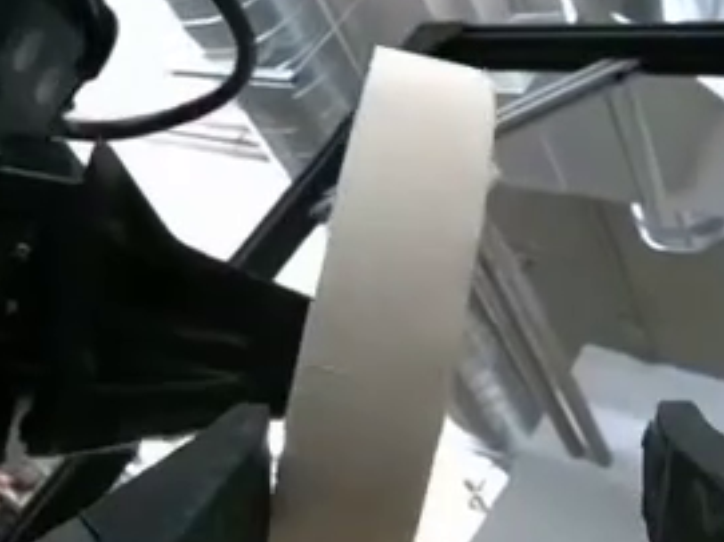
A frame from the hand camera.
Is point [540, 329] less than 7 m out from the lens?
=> yes
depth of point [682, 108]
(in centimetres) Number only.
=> 193.9
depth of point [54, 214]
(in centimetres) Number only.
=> 16.4
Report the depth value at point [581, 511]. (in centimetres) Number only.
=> 357.6
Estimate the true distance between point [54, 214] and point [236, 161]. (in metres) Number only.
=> 3.725
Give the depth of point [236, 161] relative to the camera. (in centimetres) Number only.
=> 382.6
